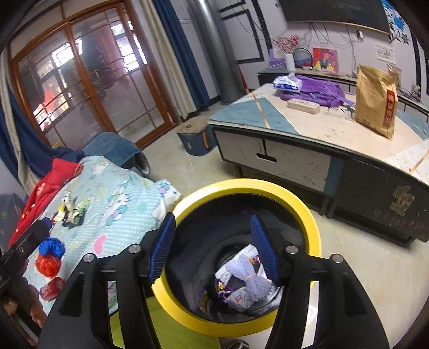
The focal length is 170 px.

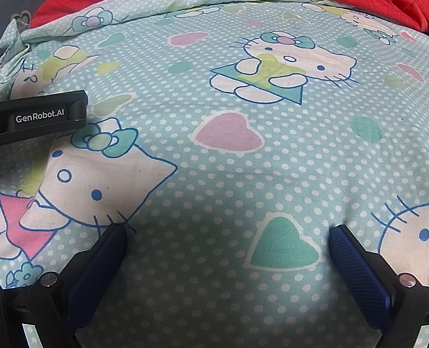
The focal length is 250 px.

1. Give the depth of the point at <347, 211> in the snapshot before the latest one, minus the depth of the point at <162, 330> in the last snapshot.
52.8 cm
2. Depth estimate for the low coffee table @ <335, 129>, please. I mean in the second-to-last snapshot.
47.4 cm
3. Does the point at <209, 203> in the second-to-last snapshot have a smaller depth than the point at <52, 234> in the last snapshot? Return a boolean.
false
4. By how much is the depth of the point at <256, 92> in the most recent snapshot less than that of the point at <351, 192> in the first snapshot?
30.4 cm
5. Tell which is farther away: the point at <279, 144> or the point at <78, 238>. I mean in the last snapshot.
the point at <279, 144>
